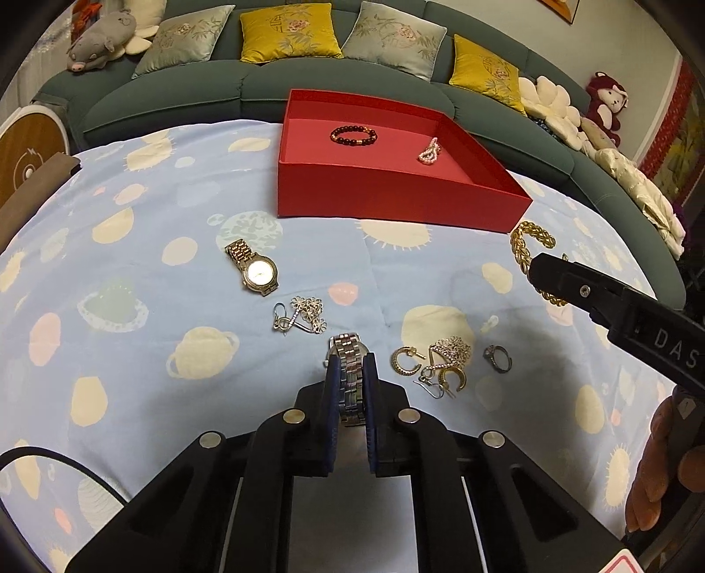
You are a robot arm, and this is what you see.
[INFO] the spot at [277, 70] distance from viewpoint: 25.0 inches.
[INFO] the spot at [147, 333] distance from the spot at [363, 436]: 5.5 inches.
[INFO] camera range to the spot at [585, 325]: 8.2 inches.
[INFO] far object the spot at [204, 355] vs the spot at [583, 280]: The spot at [204, 355].
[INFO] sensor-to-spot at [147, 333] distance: 5.2 inches.
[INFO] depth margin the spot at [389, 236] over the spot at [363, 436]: 3.5 inches.
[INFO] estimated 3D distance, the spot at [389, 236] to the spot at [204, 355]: 6.3 inches.
